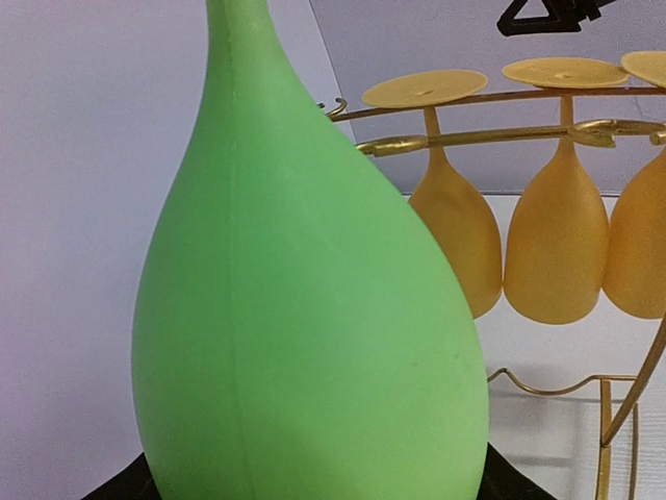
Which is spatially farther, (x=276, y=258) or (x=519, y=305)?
(x=519, y=305)

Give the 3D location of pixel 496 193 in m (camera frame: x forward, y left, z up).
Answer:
(0.706, -0.378, 0.110)

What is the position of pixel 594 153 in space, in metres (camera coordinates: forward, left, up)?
(0.554, -0.547, 0.182)

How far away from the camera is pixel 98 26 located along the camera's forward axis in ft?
0.988

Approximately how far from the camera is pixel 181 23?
1.306ft

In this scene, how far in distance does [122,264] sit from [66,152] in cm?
14.1

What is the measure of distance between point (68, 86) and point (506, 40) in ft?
2.275

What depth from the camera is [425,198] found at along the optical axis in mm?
221

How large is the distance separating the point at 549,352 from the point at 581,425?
0.107 metres

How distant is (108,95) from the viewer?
32.9 centimetres

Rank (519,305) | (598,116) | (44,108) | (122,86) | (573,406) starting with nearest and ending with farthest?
(519,305) < (44,108) < (573,406) < (122,86) < (598,116)

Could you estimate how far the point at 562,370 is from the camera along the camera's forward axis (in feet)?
1.096

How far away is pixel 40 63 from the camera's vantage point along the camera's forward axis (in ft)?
0.831

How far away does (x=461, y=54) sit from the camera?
58.4 cm

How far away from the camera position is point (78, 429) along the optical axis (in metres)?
0.294

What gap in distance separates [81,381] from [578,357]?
57.5cm

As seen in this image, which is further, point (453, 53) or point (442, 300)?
point (453, 53)
